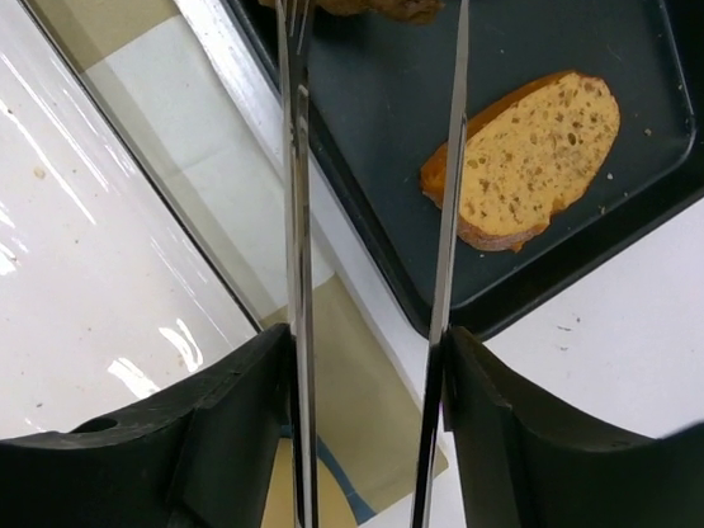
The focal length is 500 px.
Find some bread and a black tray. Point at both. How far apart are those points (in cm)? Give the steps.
Bread: pixel (537, 147), depth ≈ 26.5 cm
Black tray: pixel (647, 31), depth ≈ 29.0 cm
Difference in the image plane ≈ 10.5 cm
Depth difference = 29.0 - 26.5 = 2.5 cm
Total distance = √(difference in the image plane² + depth difference²) = √(10.5² + 2.5²) = 10.8 cm
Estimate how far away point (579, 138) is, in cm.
27.0
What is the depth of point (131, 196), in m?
0.222
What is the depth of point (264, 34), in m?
0.220
